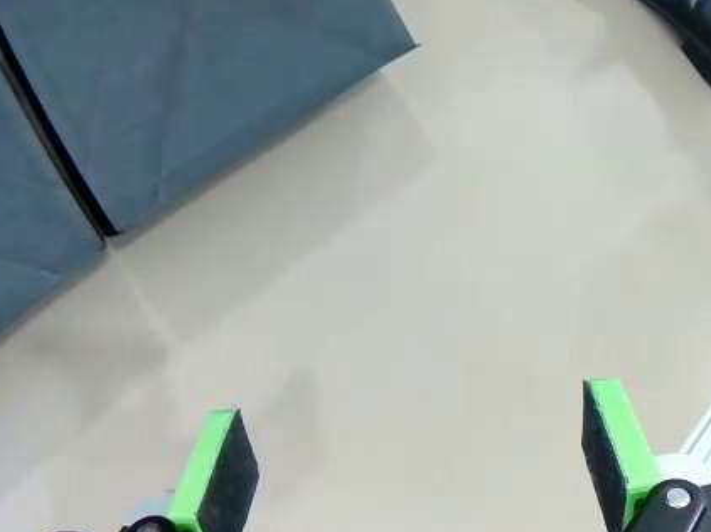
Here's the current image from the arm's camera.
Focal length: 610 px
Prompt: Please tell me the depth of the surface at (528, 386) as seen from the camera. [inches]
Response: 16.5 in

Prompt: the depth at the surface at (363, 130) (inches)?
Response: 16.2 in

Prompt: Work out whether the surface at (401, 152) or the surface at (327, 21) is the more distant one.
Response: The surface at (401, 152)

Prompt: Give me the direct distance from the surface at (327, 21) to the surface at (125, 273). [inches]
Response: 7.5 in

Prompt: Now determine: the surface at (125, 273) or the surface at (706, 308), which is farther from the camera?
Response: The surface at (706, 308)

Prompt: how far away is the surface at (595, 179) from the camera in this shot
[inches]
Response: 18.4 in

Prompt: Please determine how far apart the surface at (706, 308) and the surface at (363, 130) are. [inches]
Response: 13.6 in

